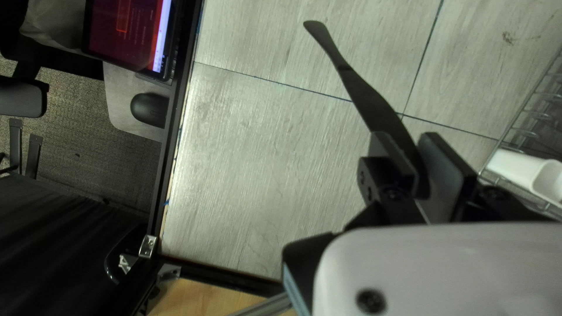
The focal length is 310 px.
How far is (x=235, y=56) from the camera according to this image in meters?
0.44

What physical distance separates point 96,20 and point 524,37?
583 mm

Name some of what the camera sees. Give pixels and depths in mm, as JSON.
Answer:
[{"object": "knife", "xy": [374, 108], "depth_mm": 177}]

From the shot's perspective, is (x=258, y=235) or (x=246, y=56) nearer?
(x=246, y=56)

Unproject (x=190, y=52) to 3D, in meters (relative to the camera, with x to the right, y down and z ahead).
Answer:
(-0.120, -0.144, 0.439)

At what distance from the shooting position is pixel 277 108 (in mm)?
454

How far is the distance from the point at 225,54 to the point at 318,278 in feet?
1.34

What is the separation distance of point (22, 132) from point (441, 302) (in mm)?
1727

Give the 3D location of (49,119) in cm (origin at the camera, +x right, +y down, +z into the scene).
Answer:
(-96.8, -15.4, 134.2)

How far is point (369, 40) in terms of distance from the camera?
430mm

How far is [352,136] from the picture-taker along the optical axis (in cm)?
46.0

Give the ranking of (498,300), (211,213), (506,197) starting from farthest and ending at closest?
1. (211,213)
2. (506,197)
3. (498,300)

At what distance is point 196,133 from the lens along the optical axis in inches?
18.28

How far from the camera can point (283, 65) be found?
1.444ft

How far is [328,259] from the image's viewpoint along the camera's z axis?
7.8 cm

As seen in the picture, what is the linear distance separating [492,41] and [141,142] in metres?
1.26

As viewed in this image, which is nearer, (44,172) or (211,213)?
(211,213)

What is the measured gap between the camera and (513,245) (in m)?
0.08
